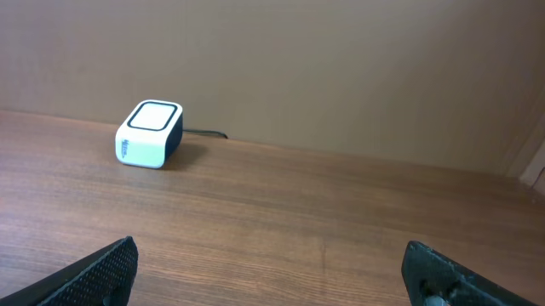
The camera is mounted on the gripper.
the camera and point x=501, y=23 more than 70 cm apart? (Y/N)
N
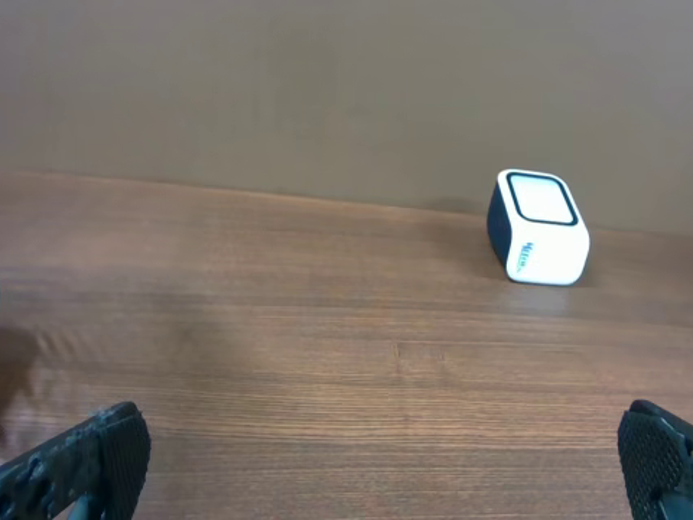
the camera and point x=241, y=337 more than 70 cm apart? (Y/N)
N
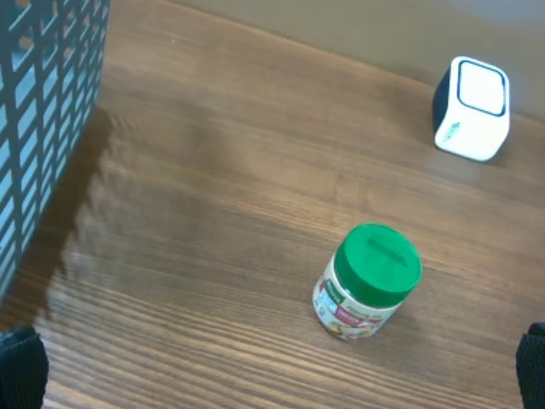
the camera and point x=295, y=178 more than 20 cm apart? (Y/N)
Y
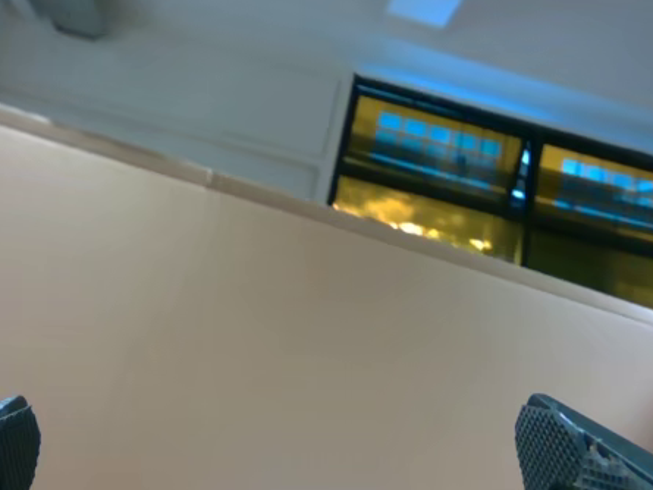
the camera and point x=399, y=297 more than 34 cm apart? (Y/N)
Y
